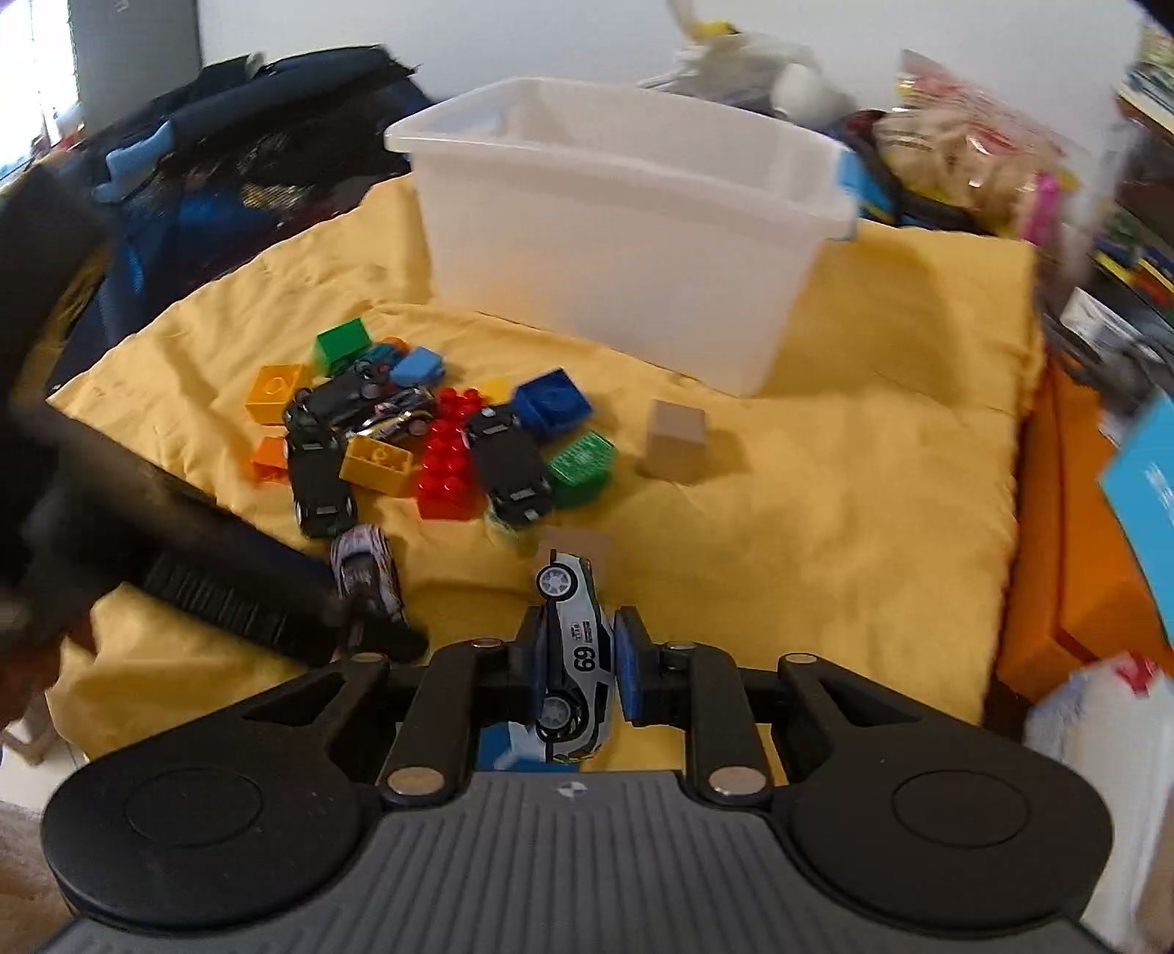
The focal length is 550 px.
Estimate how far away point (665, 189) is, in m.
0.217
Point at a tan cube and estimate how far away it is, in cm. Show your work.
Location: (674, 448)
Edge pixels: (670, 480), (683, 406)
Size in the image = √((683 - 670)² + (480 - 406)²) = 75 px
True size ≈ 3.7 cm
Distance = focal length · true size / size in the image = 550 · 3.7 / 75 = 27.1 cm
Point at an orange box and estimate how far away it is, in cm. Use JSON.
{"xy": [275, 385], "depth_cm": 27.3}
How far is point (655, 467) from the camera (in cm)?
26.2
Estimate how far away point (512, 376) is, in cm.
30.3
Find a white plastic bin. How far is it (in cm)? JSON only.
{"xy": [658, 227], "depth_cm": 24.4}
